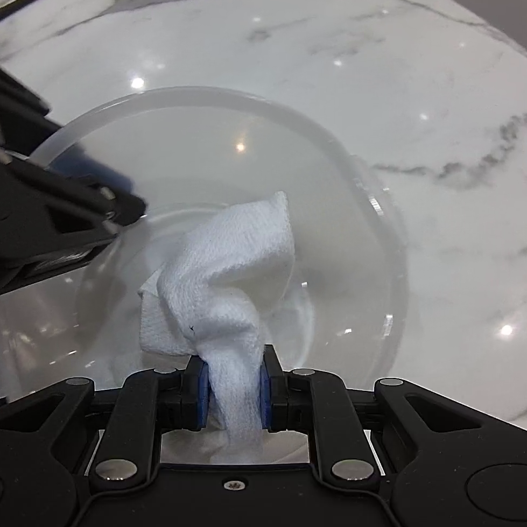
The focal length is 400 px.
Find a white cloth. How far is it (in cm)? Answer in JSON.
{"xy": [206, 302], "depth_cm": 11.6}
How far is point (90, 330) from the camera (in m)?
0.195
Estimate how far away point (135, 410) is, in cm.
7.6
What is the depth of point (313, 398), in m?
0.086
